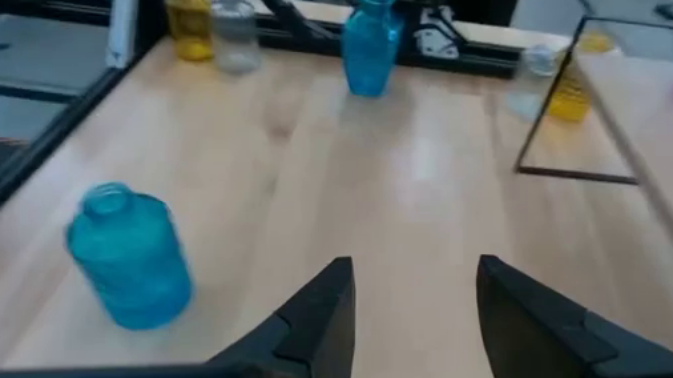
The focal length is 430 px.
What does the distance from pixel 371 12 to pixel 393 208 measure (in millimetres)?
242

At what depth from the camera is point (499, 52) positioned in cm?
65.4

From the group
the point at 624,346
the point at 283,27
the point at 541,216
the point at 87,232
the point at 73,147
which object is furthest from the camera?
the point at 283,27

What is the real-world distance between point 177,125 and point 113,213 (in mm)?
255

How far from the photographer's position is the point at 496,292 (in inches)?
3.35

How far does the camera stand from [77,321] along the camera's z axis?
0.33 metres

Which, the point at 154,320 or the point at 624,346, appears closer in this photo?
the point at 624,346

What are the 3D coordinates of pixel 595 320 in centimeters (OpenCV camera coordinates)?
(4.3, 2.2, 6.7)

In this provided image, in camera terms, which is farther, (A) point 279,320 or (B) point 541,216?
(B) point 541,216

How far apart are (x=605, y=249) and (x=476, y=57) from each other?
35.6 centimetres

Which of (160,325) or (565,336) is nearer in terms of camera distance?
(565,336)

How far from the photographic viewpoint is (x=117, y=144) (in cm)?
48.0

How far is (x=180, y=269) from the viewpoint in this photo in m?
0.32

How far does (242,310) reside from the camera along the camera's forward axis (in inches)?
13.46

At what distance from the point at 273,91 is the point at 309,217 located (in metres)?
0.23

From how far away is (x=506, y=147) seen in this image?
20.31 inches

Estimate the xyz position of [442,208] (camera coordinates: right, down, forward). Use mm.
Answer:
(109, 20, 434)

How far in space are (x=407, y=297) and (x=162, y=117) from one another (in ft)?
1.16

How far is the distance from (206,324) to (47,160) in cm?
26.4

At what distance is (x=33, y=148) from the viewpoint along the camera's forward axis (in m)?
0.46

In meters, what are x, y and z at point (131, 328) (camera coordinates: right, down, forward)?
(-0.151, 0.103, 0.325)

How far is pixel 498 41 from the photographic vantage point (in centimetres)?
72.1

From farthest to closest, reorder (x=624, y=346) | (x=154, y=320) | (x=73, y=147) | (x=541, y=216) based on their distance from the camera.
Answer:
(x=73, y=147) → (x=541, y=216) → (x=154, y=320) → (x=624, y=346)
